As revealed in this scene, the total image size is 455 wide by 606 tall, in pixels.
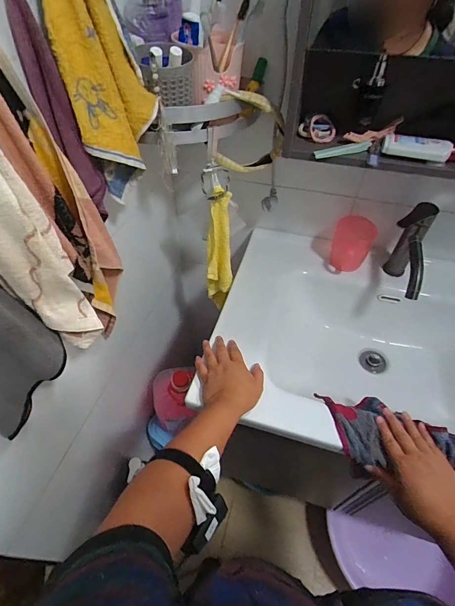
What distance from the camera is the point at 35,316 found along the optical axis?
0.411 metres

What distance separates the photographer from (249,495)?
115.2cm

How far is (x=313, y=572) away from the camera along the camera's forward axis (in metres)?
1.075

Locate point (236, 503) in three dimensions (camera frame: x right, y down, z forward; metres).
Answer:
(0.031, 0.722, 1.171)

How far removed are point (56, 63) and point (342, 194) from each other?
613 millimetres

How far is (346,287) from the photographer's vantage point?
2.634 feet

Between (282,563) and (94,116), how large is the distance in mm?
1375

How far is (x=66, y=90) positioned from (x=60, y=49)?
41mm

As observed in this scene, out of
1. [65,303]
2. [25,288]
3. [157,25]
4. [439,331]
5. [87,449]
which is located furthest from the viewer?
[87,449]

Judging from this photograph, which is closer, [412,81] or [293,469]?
[412,81]

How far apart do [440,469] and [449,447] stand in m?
0.052

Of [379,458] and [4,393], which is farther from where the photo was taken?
[379,458]

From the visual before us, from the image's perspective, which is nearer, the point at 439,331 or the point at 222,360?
the point at 222,360

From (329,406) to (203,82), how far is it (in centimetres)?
59.9

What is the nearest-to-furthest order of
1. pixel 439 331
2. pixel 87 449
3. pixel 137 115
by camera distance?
pixel 137 115, pixel 439 331, pixel 87 449

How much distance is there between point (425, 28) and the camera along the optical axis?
0.889 m

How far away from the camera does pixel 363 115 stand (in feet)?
1.910

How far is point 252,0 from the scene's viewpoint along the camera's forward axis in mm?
523

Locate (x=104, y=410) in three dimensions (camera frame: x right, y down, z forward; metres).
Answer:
(-0.338, 0.293, 0.891)

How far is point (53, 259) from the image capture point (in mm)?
374

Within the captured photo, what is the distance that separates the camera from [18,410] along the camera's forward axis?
0.450 metres

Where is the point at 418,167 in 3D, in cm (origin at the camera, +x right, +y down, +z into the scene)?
(34.3, -24.3, 58.5)
